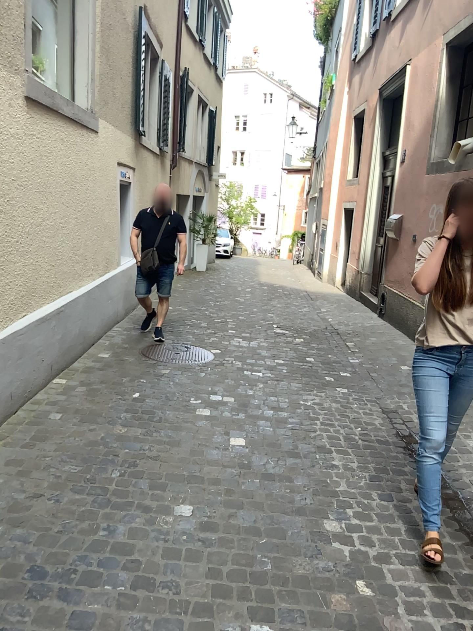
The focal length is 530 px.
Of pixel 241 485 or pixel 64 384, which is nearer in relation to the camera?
pixel 241 485

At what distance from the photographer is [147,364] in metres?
4.58

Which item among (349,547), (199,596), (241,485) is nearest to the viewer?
(199,596)

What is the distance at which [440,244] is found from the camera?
2.32 meters

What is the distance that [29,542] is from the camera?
2104mm

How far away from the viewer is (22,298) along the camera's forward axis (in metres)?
3.36

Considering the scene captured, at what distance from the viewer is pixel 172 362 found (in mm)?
4723

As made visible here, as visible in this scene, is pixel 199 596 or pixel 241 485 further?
pixel 241 485

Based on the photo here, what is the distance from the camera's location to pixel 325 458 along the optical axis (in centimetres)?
313

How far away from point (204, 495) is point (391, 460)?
124cm

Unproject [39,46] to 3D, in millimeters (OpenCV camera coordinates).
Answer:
(-1411, -1882, 3779)

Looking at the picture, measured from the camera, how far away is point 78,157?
14.6 feet

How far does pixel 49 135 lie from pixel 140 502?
2.63 metres

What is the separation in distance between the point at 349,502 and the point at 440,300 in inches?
43.9

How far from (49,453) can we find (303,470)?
1.39m

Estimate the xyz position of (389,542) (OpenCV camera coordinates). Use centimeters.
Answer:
(69, 106, 237)

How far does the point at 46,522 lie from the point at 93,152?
3646mm

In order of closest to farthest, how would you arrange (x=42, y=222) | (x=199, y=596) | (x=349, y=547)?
1. (x=199, y=596)
2. (x=349, y=547)
3. (x=42, y=222)

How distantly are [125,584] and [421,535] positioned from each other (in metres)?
1.37

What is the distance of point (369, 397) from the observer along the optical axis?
4305 millimetres

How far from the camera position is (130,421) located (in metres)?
3.37

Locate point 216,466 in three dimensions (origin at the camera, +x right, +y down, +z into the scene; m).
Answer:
(-0.10, 0.87, 2.91)
